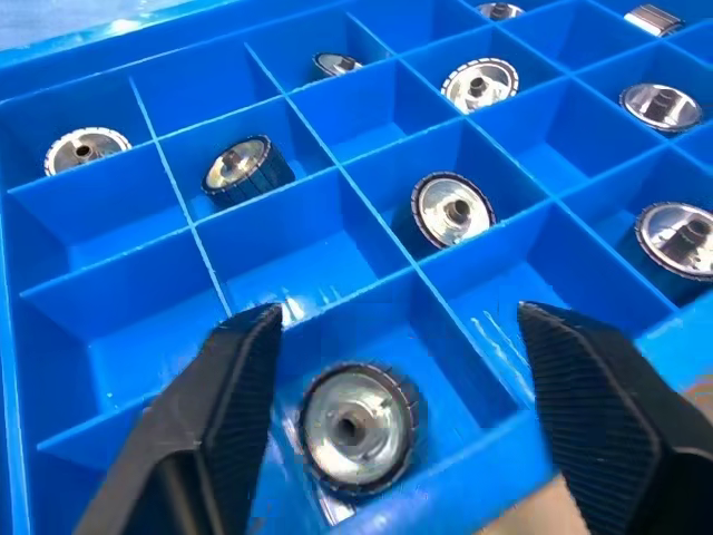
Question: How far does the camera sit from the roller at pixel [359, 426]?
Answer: ~12.5cm.

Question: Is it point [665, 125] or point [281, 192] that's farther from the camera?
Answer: Point [665, 125].

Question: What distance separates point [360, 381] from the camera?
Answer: ~13.1cm.

